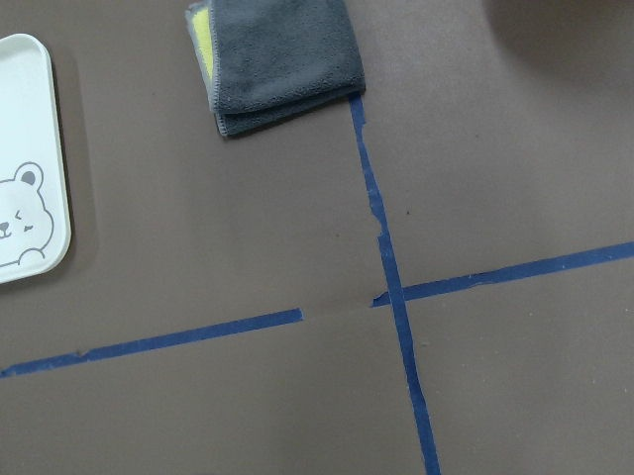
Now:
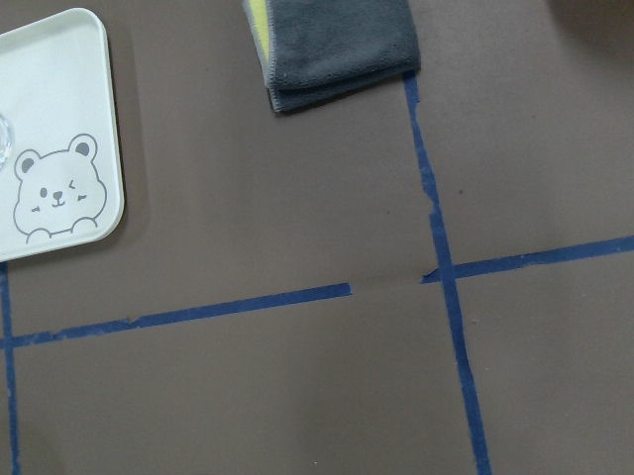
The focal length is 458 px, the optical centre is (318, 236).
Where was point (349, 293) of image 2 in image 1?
[300, 319]
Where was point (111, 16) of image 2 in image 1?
[55, 40]
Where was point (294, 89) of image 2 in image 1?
[240, 113]
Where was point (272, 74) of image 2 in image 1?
[216, 99]
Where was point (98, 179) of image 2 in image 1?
[45, 209]
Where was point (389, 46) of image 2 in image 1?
[332, 68]
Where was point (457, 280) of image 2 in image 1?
[406, 302]
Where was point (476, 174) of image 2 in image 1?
[423, 195]
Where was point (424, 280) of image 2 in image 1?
[374, 303]
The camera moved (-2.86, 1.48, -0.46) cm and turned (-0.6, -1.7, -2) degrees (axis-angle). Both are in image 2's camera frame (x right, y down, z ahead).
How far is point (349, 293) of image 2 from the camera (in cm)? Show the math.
Match in image 1: (300, 319)
Lens distortion: small
Corrected for the turn = (300, 319) rotated by (0.6, 1.7, 2) degrees = (311, 314)
Shift in x = 311 - 349 = -38 px
Pixels from centre = 311 - 318 = -7 px
Depth = (focal length · move right - pixels from centre · move ahead) / shift = (458 · (-2.86) - (-7) · (-0.46)) / (-38) = (-1309.88 - 3.22) / (-38) = -1313.1 / (-38) = 34.6 cm
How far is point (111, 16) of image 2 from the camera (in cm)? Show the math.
Match in image 1: (55, 40)
Lens distortion: small
Corrected for the turn = (55, 40) rotated by (0.6, 1.7, 2) degrees = (79, 29)
Shift in x = 79 - 111 = -32 px
Pixels from centre = 79 - 318 = -239 px
Depth = (focal length · move right - pixels from centre · move ahead) / shift = (458 · (-2.86) - (-239) · (-0.46)) / (-32) = (-1309.88 - 109.94) / (-32) = -1419.82 / (-32) = 44.4 cm
